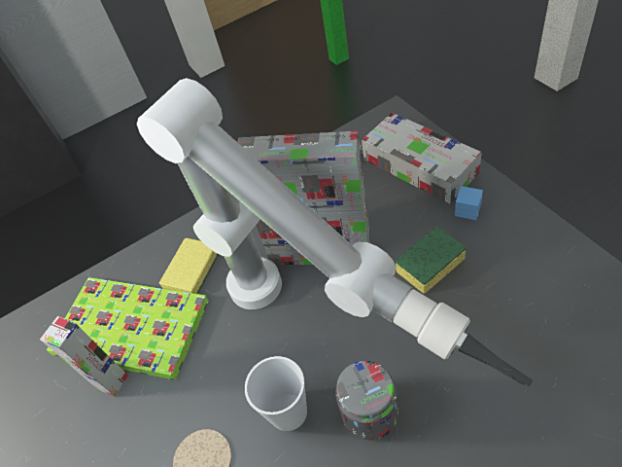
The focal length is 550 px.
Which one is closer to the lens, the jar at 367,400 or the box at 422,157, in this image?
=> jar
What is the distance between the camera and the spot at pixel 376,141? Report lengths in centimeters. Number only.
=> 113
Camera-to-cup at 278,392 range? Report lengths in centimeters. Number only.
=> 88
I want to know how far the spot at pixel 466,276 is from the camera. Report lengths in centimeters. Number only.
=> 97
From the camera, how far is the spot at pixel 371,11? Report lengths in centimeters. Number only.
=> 265
